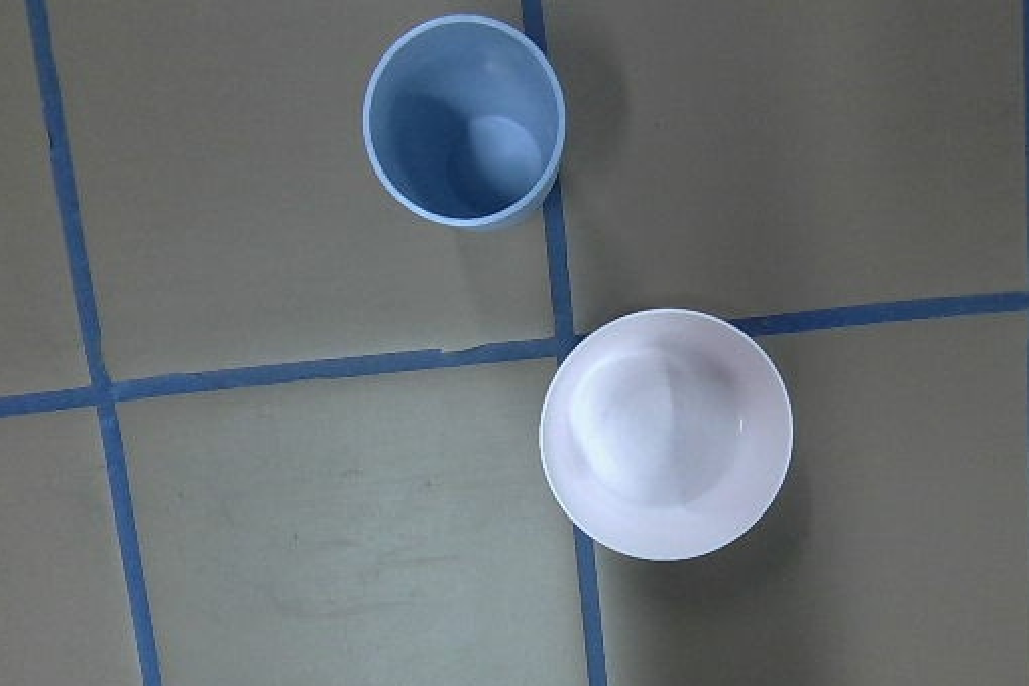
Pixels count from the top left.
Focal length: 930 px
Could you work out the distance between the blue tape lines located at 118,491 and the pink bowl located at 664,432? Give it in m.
~0.290 metres
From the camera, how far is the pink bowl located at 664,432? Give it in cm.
~48.4 centimetres
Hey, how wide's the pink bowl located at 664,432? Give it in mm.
~123 millimetres
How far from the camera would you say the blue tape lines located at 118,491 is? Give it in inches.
~19.4 inches
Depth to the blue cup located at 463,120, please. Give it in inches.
~18.1 inches
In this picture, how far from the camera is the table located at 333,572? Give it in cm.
~49.8 centimetres
